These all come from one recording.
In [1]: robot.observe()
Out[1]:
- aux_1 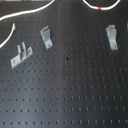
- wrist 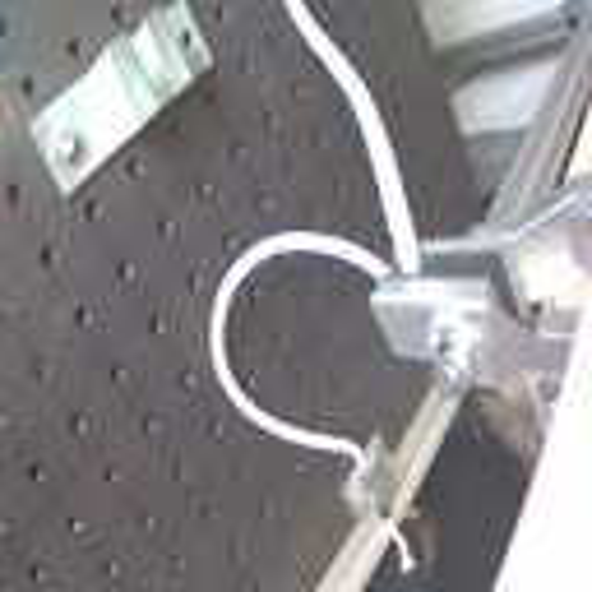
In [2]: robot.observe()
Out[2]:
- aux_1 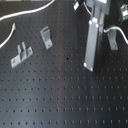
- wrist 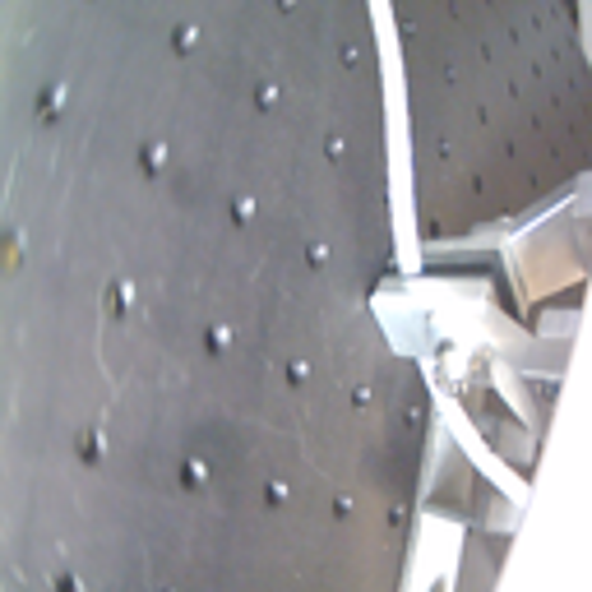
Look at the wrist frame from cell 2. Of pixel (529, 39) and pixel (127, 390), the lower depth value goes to pixel (127, 390).
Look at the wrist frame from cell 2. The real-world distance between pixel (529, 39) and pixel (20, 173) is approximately 237 mm.
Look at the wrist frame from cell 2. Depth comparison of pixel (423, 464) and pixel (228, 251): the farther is pixel (423, 464).
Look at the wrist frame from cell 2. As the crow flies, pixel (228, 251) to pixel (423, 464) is 89 mm.
